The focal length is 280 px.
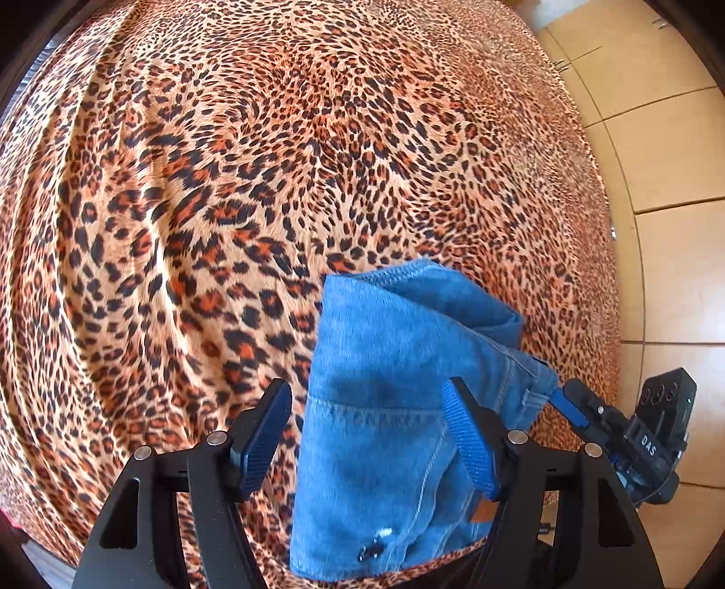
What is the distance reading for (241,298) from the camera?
0.160 meters

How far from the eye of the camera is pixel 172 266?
140 millimetres

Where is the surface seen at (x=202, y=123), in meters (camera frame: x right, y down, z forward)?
(-0.119, -0.136, 0.144)

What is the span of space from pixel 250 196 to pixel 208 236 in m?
0.038

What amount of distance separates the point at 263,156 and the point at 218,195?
0.136 ft

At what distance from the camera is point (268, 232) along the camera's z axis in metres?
0.166

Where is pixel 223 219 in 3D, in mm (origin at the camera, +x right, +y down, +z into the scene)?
(-90, -58, 154)

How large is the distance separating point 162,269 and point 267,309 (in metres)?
0.074

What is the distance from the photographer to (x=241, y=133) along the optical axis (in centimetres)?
15.6

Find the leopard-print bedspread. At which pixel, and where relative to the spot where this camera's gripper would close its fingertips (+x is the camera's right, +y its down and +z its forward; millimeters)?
(226, 204), offset (-89, -103, 24)

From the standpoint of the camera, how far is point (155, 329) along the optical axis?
0.137 meters

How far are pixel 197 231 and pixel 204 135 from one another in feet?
0.246

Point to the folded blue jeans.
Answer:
(385,407)

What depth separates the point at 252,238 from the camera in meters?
0.162

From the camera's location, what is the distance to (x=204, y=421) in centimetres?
14.6

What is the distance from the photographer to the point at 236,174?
156 millimetres
